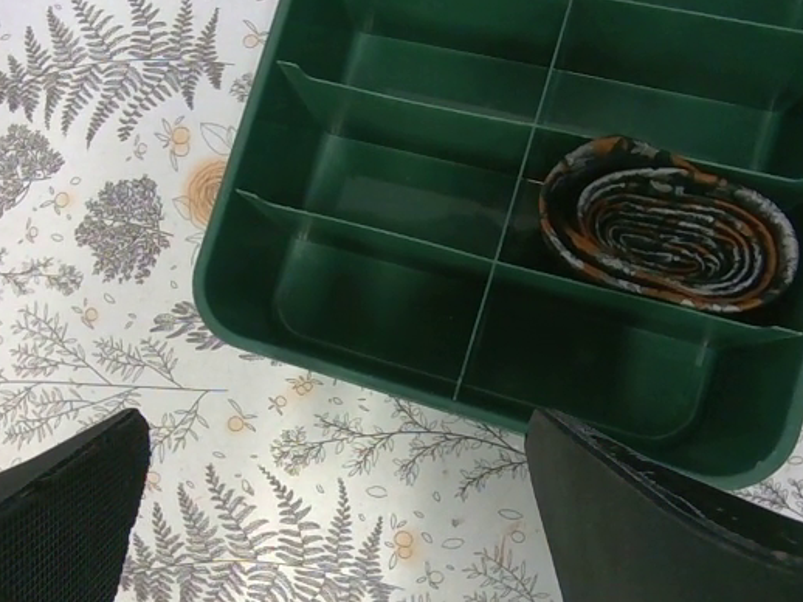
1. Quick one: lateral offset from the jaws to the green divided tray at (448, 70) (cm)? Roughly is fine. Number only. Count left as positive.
-6
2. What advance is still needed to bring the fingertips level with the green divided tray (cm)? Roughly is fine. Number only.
26
